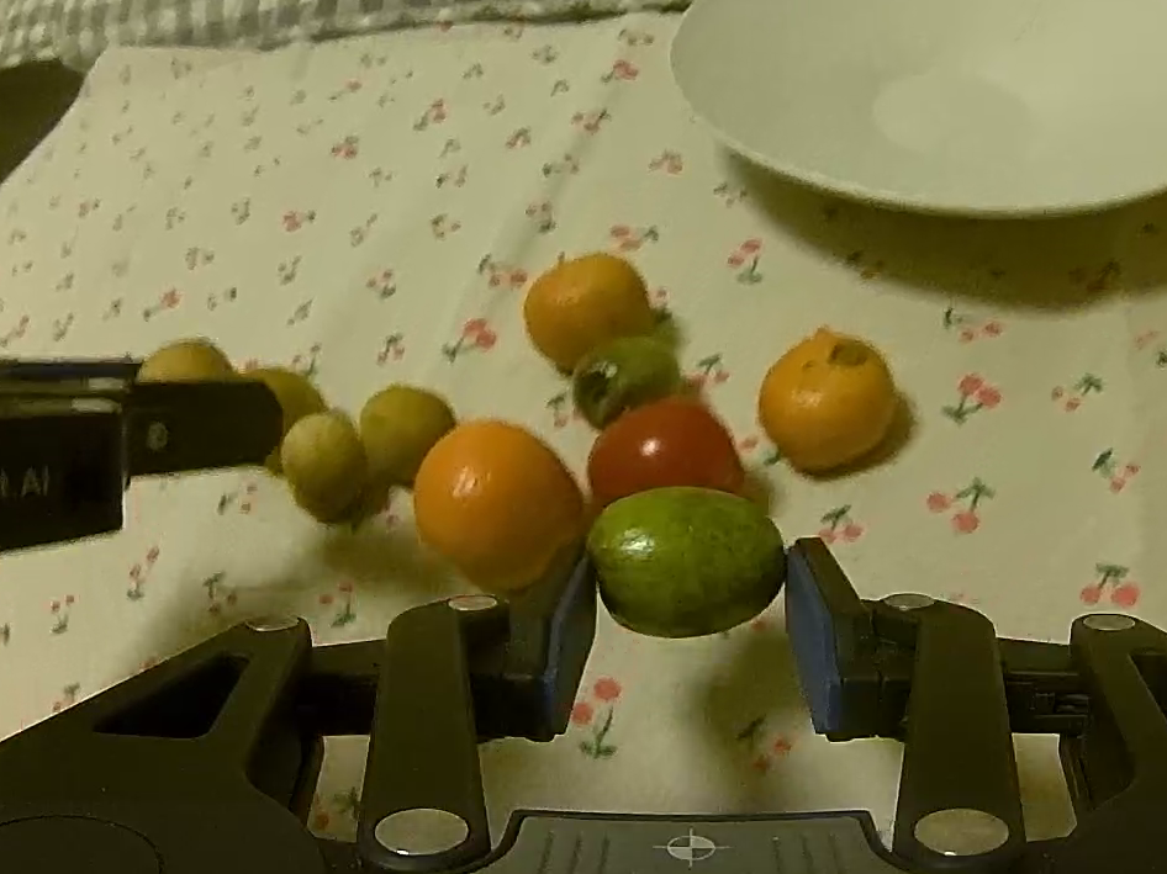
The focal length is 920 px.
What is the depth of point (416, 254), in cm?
31.9
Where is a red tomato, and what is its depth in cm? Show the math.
Pixel: (661, 444)
Edges: (590, 456), (733, 443)
Size in pixels = √((733 - 590)² + (456 - 443)²) = 144 px
Real size ≈ 3.4 cm
Distance from the camera = focal length × real size / size in pixels = 920 × 3.4 / 144 = 21.7 cm
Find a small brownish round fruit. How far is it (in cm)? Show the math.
Pixel: (592, 298)
Edges: (529, 335), (640, 278)
Size in pixels = √((640 - 529)² + (335 - 278)²) = 125 px
Real size ≈ 3.6 cm
Distance from the camera = focal length × real size / size in pixels = 920 × 3.6 / 125 = 26.5 cm
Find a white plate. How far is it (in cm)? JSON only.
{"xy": [989, 77], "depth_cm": 35.5}
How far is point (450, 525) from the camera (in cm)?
20.5
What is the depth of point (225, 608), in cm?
22.2
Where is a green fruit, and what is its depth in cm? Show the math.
Pixel: (688, 560)
Edges: (677, 487), (698, 635)
Size in pixels = √((698 - 677)² + (635 - 487)²) = 149 px
Real size ≈ 2.3 cm
Distance from the camera = focal length × real size / size in pixels = 920 × 2.3 / 149 = 14.2 cm
